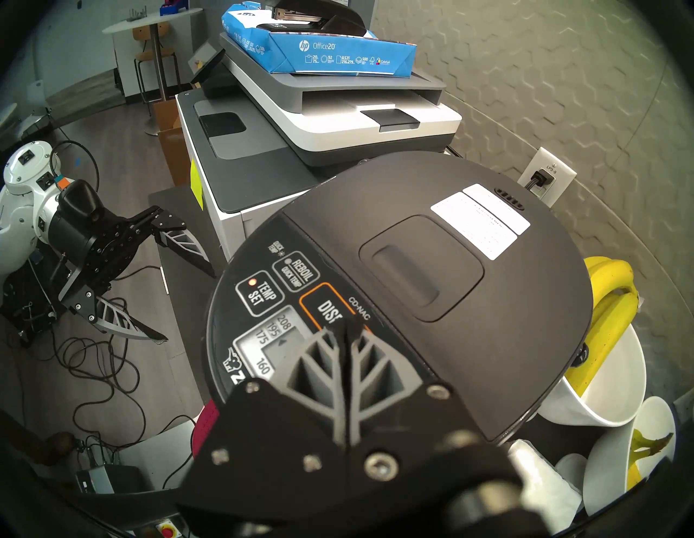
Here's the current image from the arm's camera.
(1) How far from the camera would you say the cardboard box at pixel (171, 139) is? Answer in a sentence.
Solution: Looking through the camera, the cardboard box at pixel (171, 139) is about 1.557 m away.
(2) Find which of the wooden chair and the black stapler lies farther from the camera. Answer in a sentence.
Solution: Between the wooden chair and the black stapler, the more distant from the lens is the wooden chair.
